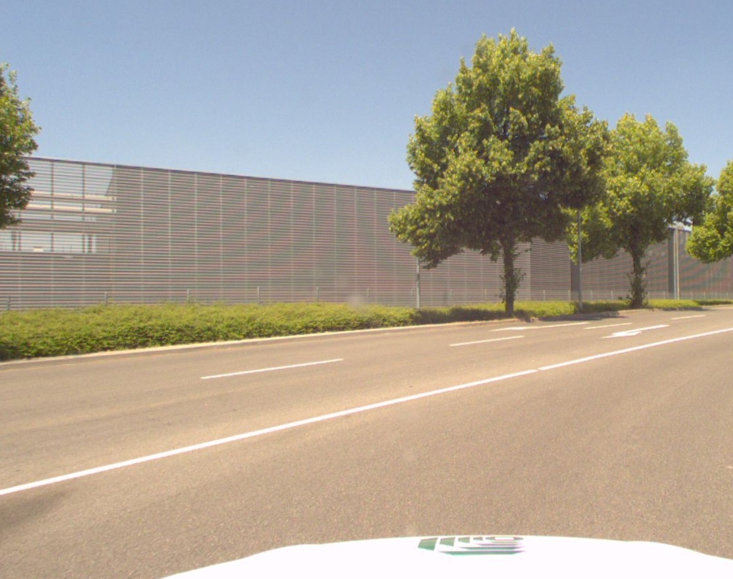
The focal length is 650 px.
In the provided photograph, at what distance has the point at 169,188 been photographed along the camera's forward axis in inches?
1350

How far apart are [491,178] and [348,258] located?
17.6 m

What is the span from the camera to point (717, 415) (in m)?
6.99

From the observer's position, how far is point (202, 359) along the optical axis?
13450 mm

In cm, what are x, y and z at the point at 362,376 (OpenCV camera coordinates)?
(0, 139, 1067)

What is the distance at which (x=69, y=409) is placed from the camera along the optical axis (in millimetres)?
8725

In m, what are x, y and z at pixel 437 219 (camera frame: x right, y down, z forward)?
(2.63, -2.41, 22.61)

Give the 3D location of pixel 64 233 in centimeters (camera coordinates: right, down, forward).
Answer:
(-1362, -258, 3255)

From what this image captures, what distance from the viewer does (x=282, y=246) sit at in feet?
120

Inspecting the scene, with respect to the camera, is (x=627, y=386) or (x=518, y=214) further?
(x=518, y=214)

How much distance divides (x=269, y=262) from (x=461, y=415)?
29560 mm

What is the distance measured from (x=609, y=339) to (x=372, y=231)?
24137mm

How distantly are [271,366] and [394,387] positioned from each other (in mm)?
3336

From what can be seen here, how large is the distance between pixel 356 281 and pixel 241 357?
80.4ft

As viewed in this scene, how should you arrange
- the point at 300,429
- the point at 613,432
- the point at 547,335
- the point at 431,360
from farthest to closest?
1. the point at 547,335
2. the point at 431,360
3. the point at 300,429
4. the point at 613,432

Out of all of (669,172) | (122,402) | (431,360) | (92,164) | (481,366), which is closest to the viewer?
(122,402)

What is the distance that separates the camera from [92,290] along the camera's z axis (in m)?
32.9

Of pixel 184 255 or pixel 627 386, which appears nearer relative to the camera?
pixel 627 386

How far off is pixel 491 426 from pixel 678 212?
27764 mm

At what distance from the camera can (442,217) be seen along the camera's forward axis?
22.2 meters

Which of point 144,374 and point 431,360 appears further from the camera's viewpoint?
point 431,360

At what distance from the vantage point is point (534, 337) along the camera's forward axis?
53.7ft

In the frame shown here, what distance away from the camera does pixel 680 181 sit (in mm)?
27506
